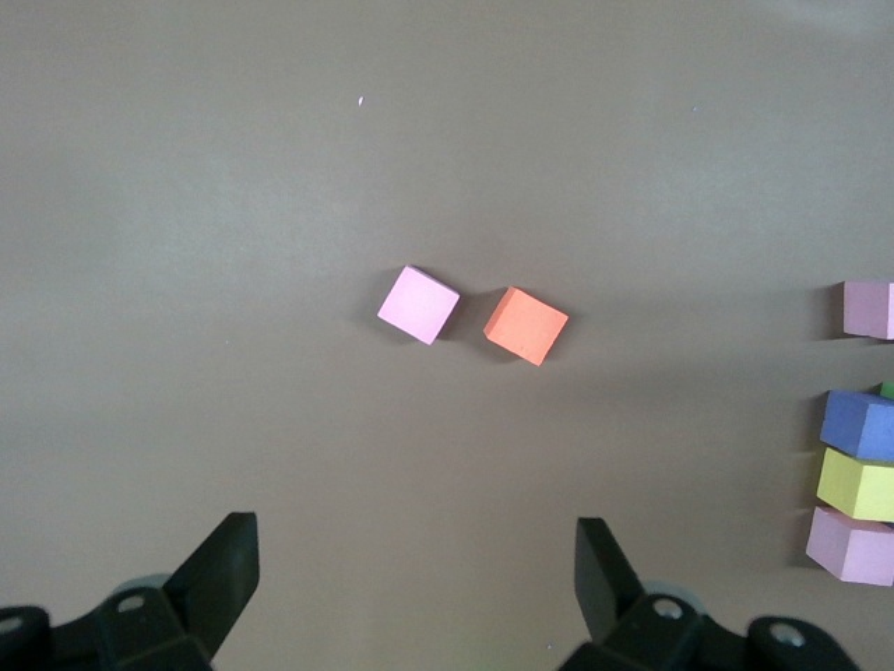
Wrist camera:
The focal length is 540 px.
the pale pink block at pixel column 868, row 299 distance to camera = 61.8cm
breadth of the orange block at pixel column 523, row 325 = 6.8cm
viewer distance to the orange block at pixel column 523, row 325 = 55.8cm
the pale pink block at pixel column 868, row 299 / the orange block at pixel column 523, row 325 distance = 41.2cm
